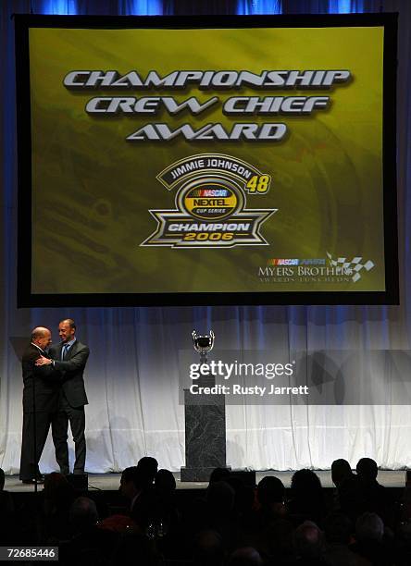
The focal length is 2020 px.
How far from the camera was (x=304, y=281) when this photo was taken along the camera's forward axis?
17.3m

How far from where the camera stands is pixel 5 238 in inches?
720

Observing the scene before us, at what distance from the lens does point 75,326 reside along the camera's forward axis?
17.4m

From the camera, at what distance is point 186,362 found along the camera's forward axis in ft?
59.9

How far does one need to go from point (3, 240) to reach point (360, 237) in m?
3.27

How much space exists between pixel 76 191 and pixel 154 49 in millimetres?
1409

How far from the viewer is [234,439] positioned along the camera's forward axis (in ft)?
60.1

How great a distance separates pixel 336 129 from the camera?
17594mm

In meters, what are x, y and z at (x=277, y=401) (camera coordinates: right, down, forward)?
(0.65, 1.08, 18.33)

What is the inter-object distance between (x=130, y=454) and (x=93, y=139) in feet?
9.47

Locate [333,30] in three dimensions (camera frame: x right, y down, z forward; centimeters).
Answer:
(111, -218, 1747)

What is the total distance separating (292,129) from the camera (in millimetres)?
17594

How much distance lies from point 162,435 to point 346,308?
2050mm

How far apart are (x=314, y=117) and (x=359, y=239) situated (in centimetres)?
114

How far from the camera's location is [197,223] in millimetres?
17547

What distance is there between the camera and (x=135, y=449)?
18.2m

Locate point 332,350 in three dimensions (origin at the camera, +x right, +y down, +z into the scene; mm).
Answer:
(1160, 620, 18422)

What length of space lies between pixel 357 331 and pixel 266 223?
5.37ft
